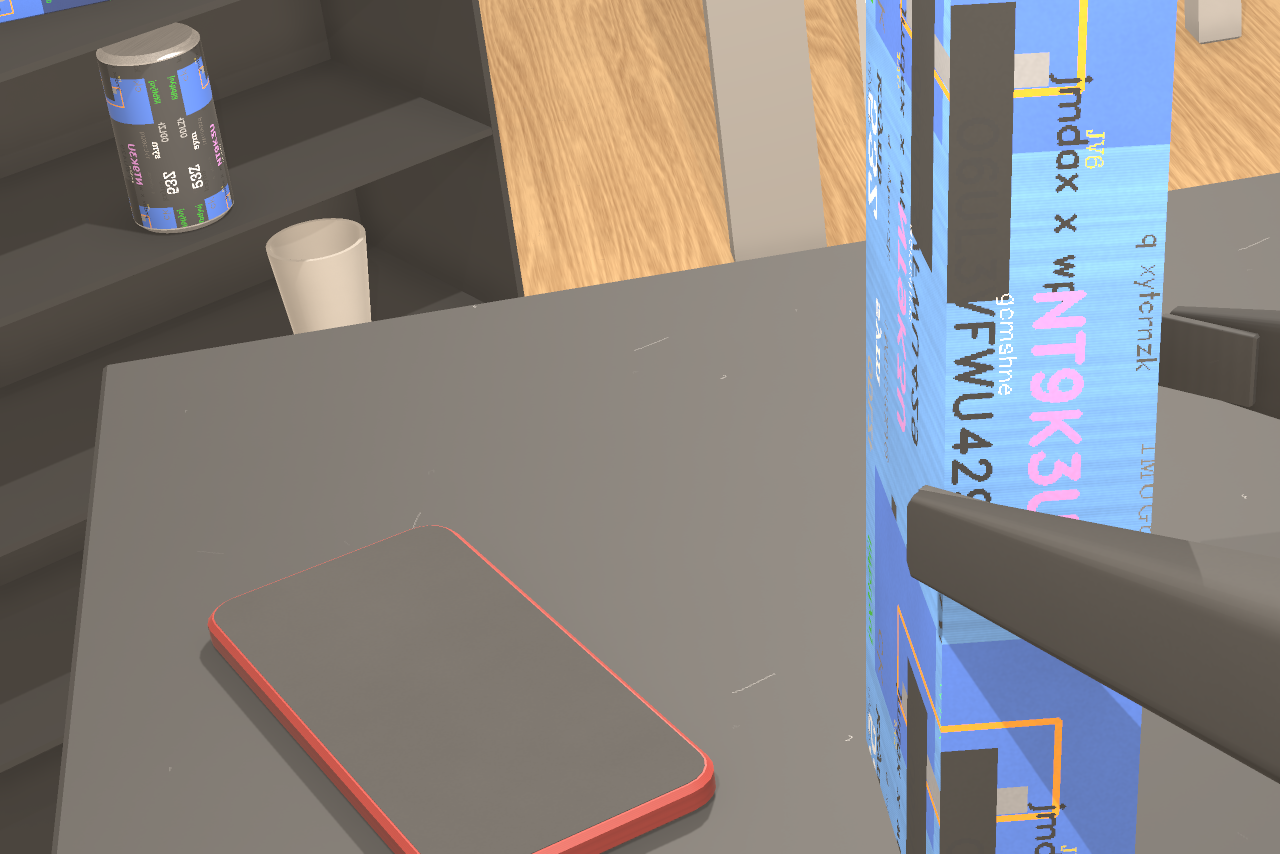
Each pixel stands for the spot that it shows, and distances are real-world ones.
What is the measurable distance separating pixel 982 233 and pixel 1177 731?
9.99 inches

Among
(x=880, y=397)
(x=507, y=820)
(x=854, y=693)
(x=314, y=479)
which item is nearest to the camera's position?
(x=880, y=397)

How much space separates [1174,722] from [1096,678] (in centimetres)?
1.5

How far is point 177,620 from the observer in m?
0.740

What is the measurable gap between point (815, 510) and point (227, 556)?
16.8cm

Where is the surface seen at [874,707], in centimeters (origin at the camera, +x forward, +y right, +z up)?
(54.0, 4.7, -5.6)

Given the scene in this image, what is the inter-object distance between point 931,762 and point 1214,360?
0.094 meters

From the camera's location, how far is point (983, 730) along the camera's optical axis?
0.460m

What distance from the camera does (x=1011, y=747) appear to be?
462mm

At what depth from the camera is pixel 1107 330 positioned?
1.413 feet

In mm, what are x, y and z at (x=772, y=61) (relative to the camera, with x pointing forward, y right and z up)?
(2869, 142, 391)

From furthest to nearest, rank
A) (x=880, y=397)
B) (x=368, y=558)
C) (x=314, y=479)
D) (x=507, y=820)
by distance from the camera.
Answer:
(x=314, y=479) → (x=368, y=558) → (x=507, y=820) → (x=880, y=397)

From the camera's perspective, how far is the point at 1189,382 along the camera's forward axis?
1.654 ft

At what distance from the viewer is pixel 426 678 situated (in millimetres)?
685

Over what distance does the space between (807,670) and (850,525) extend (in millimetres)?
70

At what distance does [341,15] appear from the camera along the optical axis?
1940 mm

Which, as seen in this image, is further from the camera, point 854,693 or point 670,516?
point 670,516

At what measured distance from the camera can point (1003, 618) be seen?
16.88 inches

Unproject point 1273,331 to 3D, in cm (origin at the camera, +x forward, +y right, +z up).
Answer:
(49.2, 11.6, 1.8)

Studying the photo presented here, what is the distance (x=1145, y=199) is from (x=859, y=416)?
0.375 m

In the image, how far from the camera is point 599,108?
3441 mm

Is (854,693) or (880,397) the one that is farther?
(854,693)

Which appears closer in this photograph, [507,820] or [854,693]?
[507,820]
